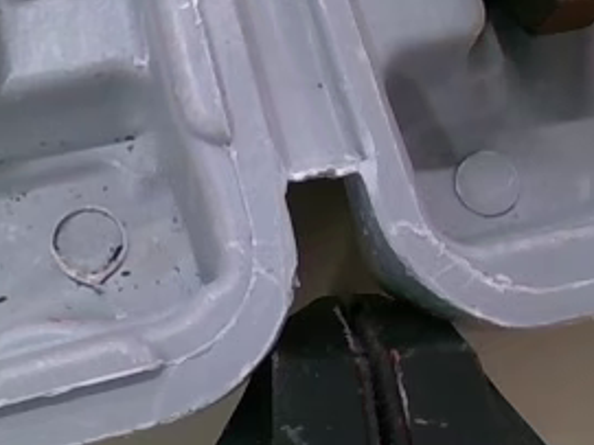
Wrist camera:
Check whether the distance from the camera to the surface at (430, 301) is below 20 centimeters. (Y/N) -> Y
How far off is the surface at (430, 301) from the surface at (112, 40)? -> 4.2 centimeters
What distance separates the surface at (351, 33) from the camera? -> 8.8 centimeters
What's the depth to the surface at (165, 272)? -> 9.1 centimeters
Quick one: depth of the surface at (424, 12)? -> 9.2 centimeters
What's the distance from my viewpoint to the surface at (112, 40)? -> 9.0 centimeters
